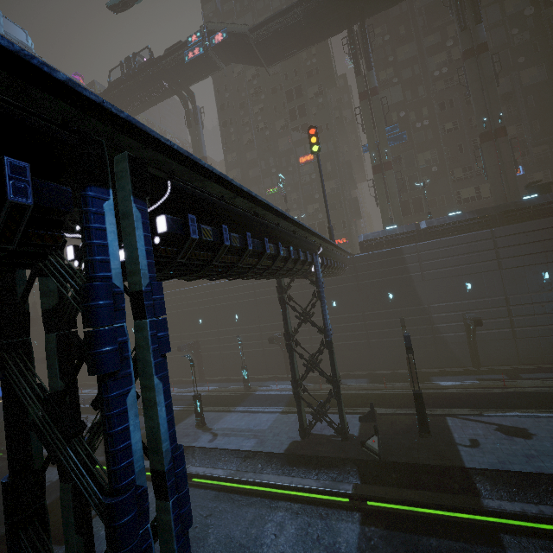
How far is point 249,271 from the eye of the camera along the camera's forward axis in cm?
1005

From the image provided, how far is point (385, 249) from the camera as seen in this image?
2798cm

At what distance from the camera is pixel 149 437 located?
4.67m

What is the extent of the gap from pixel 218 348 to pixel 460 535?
28.4 metres

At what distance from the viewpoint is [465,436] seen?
15.0 m

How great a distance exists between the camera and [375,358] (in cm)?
2812

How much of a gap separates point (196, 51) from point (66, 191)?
4023 centimetres

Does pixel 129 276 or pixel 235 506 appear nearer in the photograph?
pixel 129 276

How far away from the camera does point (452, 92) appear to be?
1382 inches

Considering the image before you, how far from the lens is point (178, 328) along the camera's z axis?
124 feet

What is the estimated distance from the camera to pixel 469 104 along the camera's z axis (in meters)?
34.4

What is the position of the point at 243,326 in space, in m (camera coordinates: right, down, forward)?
(-4.11, 6.14, 34.19)

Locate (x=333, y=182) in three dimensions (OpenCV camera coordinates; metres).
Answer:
(8.40, -13.91, 41.03)

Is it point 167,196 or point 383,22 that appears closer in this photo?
point 167,196

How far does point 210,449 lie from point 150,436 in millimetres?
16018

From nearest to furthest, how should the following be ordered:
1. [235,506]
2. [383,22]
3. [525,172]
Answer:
[235,506] → [525,172] → [383,22]

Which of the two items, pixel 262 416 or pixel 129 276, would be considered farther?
pixel 262 416

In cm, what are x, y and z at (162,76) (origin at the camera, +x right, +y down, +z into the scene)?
(-1564, -2754, 3806)

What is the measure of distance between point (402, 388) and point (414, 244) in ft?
43.2

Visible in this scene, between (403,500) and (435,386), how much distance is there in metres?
12.4

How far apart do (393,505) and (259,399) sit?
1456cm

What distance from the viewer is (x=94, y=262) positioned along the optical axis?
409cm

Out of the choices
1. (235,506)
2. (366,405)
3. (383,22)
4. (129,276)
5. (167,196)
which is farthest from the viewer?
(383,22)
